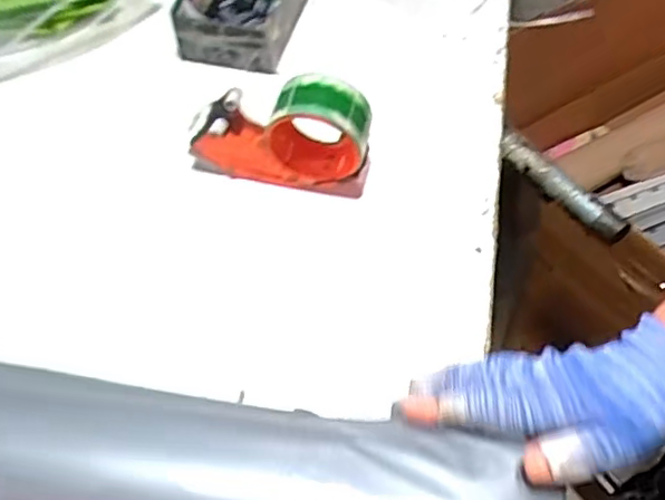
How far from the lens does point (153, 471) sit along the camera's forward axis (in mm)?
387

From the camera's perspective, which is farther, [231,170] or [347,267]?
[347,267]

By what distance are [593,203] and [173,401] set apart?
0.489 m

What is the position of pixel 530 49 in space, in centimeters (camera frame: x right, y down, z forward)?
(34.3, -34.7, 116.1)

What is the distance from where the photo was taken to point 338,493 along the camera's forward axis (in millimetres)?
372

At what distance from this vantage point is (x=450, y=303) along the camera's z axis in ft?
3.151

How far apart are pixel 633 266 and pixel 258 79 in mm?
485

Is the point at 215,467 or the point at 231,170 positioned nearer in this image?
the point at 215,467

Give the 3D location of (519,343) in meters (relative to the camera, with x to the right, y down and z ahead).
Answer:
(0.272, 0.136, 0.976)

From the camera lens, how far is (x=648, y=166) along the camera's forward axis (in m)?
1.331

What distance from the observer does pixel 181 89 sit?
0.706 meters

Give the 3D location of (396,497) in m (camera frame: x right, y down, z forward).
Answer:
(0.035, 0.136, 0.369)

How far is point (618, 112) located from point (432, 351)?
0.852m

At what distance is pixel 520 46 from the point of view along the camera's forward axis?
112.9 cm

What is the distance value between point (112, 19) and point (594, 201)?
551 millimetres

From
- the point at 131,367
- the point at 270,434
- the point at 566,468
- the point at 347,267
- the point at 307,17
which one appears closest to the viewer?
the point at 566,468

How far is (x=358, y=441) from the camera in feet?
1.304

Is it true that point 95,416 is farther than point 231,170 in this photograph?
No

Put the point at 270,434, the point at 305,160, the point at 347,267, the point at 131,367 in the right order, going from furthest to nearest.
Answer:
the point at 347,267 > the point at 131,367 > the point at 305,160 > the point at 270,434

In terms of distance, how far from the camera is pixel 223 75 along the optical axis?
0.695 m

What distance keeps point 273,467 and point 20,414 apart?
0.509 feet

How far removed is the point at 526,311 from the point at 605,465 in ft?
1.905

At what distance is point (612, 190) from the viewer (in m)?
1.333
